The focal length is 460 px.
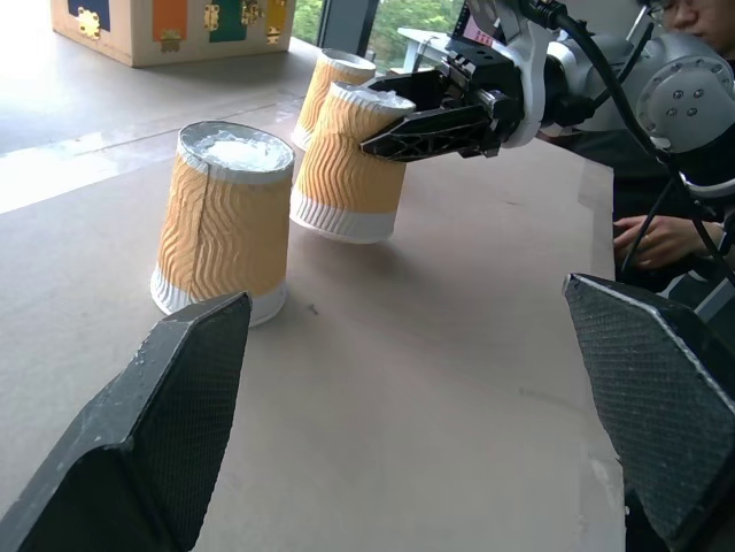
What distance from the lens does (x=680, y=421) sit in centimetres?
6.6

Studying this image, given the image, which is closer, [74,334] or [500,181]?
[74,334]

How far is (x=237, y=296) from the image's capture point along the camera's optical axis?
0.308 ft

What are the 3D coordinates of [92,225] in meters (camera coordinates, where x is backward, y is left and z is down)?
(-0.262, 0.158, -0.029)

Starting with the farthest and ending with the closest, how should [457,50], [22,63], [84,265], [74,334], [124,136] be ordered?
[22,63]
[124,136]
[457,50]
[84,265]
[74,334]

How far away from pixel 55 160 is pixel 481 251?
312 mm

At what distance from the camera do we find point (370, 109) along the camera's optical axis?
26.4cm

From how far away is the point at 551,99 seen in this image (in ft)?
0.963

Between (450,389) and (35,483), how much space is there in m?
0.204

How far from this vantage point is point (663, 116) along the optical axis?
1.029 feet

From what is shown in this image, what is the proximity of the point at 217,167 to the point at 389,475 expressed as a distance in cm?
14.6

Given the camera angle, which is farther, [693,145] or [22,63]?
[22,63]

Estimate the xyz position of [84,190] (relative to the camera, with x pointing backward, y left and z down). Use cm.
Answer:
(-28.6, 17.8, -5.5)

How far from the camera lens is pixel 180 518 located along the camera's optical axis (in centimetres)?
6.7

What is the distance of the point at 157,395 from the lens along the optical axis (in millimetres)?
62

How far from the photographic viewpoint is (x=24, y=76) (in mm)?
387

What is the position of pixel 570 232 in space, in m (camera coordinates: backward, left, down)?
(-0.443, -0.199, -0.043)

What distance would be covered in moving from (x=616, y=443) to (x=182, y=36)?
56.8 cm

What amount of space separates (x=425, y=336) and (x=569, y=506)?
109 millimetres

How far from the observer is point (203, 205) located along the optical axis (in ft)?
0.638

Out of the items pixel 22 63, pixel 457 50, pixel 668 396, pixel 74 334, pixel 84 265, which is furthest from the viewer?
pixel 22 63

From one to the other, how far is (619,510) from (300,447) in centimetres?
14.9
